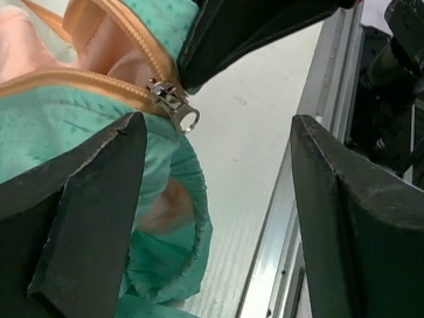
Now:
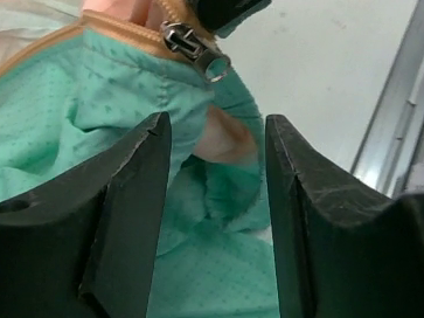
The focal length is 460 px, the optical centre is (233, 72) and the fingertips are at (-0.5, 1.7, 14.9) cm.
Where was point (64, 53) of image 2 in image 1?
out of view
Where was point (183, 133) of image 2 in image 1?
[151, 185]
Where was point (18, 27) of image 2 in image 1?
out of view
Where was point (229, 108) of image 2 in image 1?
[174, 164]
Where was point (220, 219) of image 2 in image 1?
[145, 290]
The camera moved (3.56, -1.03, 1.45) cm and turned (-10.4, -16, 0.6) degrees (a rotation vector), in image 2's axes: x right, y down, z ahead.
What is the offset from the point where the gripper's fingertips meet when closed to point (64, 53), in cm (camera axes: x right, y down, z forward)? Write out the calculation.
In image 1: out of view, so can't triangulate
Depth ≈ 28.0 cm
Right of the camera = (x − centre x) × depth ÷ focal length = (64 − 233) × 28.0 ÷ 460 = -10.3 cm
Down from the camera = (y − centre y) × depth ÷ focal length = (53 − 72) × 28.0 ÷ 460 = -1.2 cm
From the fingertips = (right, down, depth) − fingertips = (-10.3, -1.2, 28.0) − (-0.5, 1.7, 14.9) = (-9.8, -2.9, 13.1) cm
Between the fingers? no
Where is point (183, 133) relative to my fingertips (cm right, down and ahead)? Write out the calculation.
In image 1: (151, 185)
Lens distortion: small
Without the rotation = (151, 185) rotated by (10.4, 16, -0.6) degrees = (282, 98)
Parallax in x = 282 − 183 = 99 px
Pixels from centre = 282 − 233 = 49 px
Depth = (focal length × move right − pixels from centre × move ahead) ÷ parallax = (460 × 3.56 − 49 × 1.45) ÷ 99 = (1637.6 − 71.05) ÷ 99 = 1566.55 ÷ 99 = 15.8 cm
Right of the camera = (x − centre x) × depth ÷ focal length = (183 − 233) × 15.8 ÷ 460 = -1.7 cm
Down from the camera = (y − centre y) × depth ÷ focal length = (133 − 72) × 15.8 ÷ 460 = 2.1 cm
From the fingertips = (right, down, depth) − fingertips = (-1.7, 2.1, 15.8) − (-0.5, 1.7, 14.9) = (-1.2, 0.4, 0.9) cm
Between the fingers? maybe
